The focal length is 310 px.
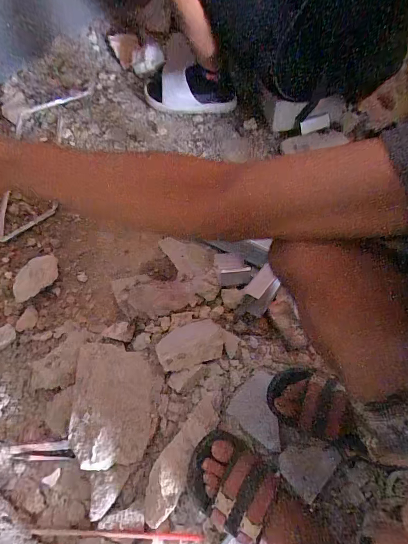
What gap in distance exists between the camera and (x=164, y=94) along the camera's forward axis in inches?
35.44

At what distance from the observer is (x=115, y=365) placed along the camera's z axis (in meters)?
0.549

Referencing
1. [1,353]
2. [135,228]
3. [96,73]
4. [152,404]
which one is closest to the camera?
[152,404]

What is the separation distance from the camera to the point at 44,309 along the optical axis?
656 mm

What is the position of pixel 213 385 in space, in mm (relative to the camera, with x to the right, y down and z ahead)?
(18, 209, 580)

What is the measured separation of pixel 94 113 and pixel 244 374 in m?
0.836

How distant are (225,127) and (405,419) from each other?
85.1cm

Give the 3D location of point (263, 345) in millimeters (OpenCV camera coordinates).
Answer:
(120, 147, 627)

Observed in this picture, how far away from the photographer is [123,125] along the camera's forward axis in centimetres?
89.7

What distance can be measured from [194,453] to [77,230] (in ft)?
1.804

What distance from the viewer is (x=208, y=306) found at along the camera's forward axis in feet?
2.118

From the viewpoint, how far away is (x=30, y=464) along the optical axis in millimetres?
537

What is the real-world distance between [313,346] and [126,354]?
14.17 inches

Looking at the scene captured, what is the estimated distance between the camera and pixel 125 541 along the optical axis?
1.532ft

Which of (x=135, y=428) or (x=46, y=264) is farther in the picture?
(x=46, y=264)

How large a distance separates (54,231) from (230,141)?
552 mm

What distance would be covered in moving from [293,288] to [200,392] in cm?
27.3

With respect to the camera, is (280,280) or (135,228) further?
(135,228)

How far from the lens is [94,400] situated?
521 millimetres

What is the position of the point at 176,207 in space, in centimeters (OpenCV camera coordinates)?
(-7.0, -16.2, 79.6)

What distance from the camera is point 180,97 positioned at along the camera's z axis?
891 mm

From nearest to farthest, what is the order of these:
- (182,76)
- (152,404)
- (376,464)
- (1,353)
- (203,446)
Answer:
(376,464) → (203,446) → (152,404) → (1,353) → (182,76)

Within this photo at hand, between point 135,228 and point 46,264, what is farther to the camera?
point 135,228
